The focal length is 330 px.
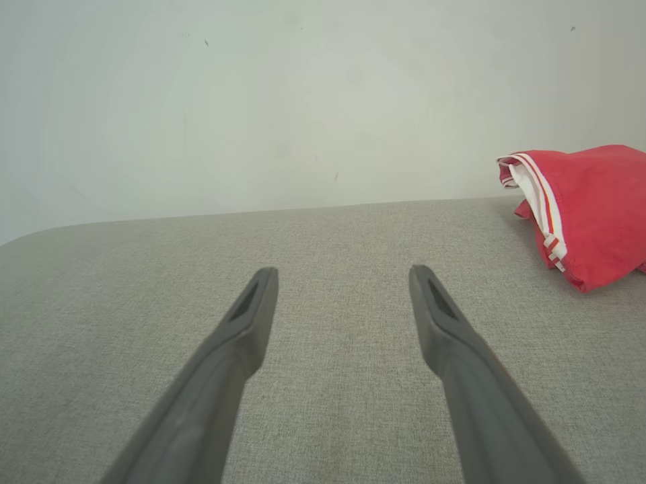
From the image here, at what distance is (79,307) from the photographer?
32.4 centimetres

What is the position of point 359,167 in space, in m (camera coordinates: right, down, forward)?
(0.070, -0.140, 0.625)

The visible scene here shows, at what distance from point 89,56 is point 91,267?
18.10 inches

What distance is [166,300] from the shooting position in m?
0.312

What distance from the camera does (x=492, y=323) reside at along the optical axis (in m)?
0.223

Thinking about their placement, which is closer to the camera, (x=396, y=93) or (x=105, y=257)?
(x=105, y=257)

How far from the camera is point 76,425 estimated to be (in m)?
0.215

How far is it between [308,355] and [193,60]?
22.90 inches

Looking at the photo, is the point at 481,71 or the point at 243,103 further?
the point at 243,103

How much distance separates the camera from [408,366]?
0.205 metres

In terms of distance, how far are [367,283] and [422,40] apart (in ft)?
1.438

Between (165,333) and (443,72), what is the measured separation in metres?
0.540

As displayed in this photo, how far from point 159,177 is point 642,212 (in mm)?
761

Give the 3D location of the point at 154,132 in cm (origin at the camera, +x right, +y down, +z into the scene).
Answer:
(-32.0, -20.9, 67.6)

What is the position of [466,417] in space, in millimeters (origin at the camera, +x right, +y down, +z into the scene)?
(30, 37, 64)

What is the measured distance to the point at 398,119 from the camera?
57.7 cm

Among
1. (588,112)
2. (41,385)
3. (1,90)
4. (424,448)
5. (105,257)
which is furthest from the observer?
(1,90)

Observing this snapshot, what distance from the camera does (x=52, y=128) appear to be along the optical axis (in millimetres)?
714

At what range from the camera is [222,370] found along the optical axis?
0.233 ft

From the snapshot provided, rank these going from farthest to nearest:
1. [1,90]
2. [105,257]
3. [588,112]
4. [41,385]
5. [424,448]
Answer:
[1,90], [588,112], [105,257], [41,385], [424,448]

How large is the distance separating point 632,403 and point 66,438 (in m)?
0.342

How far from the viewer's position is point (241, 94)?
614mm

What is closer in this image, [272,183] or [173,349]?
[173,349]
